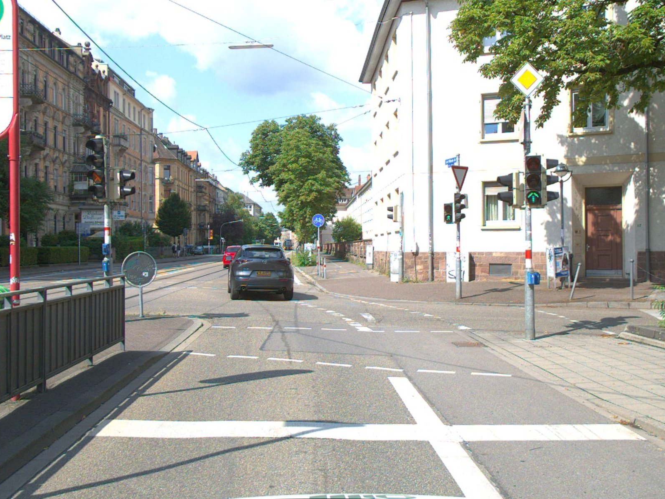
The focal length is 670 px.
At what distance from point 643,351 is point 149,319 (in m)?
8.89

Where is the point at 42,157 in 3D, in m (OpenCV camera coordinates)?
(-24.72, -7.45, 57.00)

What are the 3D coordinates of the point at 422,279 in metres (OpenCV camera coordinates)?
(3.33, 1.06, 24.91)

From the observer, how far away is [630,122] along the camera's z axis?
2230 centimetres

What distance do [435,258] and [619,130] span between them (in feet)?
24.5

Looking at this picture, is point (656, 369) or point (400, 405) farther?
point (656, 369)

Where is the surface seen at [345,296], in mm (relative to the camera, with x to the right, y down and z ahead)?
(405, 1426, 21454)

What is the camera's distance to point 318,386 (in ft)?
24.3

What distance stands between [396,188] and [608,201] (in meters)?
8.10

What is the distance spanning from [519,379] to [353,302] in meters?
10.3

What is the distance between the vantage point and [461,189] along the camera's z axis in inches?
965

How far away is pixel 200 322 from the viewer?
42.8 ft

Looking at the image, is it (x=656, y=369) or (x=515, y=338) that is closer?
(x=656, y=369)

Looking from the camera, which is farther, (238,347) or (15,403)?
(238,347)

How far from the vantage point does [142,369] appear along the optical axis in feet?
26.5

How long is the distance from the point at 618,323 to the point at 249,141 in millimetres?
54917

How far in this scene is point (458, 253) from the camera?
19810mm

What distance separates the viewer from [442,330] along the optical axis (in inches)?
503

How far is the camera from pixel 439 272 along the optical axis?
2474 centimetres

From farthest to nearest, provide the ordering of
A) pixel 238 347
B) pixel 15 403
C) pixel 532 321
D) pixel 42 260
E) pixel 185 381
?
pixel 42 260
pixel 532 321
pixel 238 347
pixel 185 381
pixel 15 403

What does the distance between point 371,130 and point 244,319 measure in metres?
24.6

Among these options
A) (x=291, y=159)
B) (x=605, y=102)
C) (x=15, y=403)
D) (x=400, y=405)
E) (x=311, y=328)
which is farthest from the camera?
(x=291, y=159)

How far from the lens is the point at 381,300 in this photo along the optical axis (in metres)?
20.1
